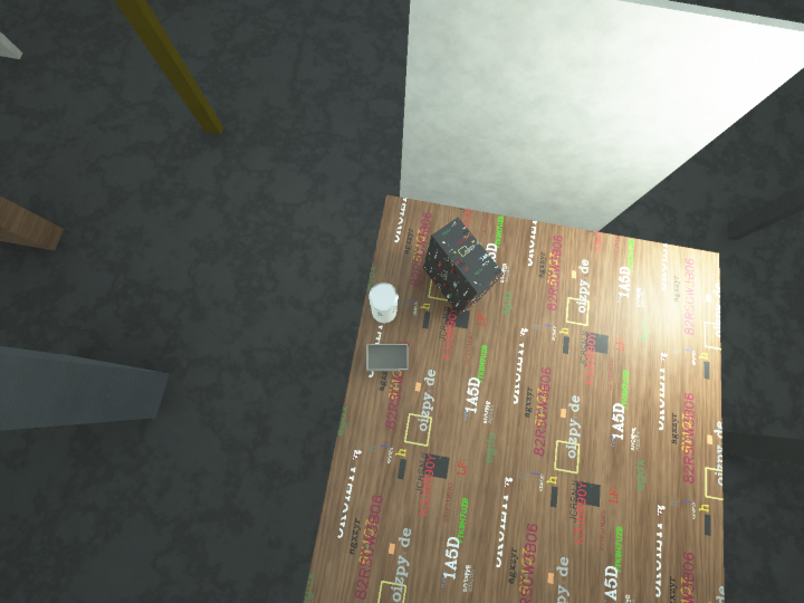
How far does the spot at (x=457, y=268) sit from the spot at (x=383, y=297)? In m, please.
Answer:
Roughly 0.143 meters.
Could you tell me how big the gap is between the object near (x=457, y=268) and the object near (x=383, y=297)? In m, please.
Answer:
Roughly 0.099 meters.
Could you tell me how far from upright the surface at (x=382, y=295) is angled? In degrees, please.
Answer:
Roughly 90°.
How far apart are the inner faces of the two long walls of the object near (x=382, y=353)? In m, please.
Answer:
Roughly 0.048 meters.
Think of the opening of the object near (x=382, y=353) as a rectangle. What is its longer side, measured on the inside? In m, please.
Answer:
Roughly 0.080 meters.
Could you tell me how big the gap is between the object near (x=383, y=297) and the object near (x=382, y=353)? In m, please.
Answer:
Roughly 0.048 meters.
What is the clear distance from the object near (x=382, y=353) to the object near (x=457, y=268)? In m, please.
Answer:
Roughly 0.130 meters.
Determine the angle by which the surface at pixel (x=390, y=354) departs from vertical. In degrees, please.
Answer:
Roughly 90°.
